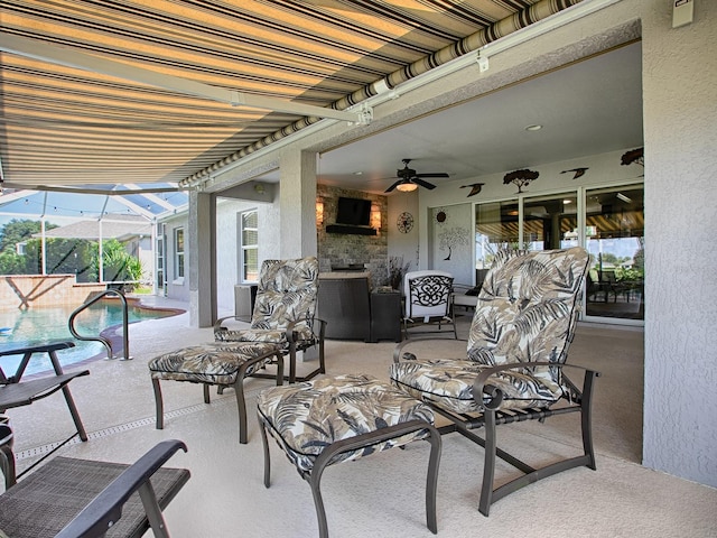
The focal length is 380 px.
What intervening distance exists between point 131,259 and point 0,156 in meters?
10.3

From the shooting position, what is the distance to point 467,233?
326 inches

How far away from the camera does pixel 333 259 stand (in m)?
8.50

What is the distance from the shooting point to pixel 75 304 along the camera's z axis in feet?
37.8

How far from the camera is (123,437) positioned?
94.9 inches

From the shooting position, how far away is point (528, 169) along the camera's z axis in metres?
7.16

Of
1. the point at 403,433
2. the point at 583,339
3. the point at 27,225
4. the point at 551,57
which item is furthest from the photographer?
the point at 27,225

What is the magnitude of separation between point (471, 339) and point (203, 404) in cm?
209

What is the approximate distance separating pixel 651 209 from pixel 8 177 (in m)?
8.44

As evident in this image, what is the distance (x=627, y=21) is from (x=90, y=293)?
14.5 meters

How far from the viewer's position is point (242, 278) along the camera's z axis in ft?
30.4

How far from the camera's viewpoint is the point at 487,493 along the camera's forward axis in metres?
1.65

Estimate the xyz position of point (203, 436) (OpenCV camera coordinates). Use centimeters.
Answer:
(-98, 105, 242)

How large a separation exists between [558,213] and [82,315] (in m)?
10.7

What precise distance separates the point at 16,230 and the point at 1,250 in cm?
72

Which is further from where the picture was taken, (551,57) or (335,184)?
(335,184)

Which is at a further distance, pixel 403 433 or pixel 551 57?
pixel 551 57

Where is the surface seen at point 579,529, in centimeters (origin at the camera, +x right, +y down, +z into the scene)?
(89, 104, 154)

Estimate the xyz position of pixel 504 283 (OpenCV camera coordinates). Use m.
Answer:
(0.92, 0.09, 2.43)

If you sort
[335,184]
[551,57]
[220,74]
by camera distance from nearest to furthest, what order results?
[551,57], [220,74], [335,184]

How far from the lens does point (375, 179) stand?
8.02m

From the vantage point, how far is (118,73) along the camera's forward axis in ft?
7.48

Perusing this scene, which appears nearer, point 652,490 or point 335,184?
point 652,490
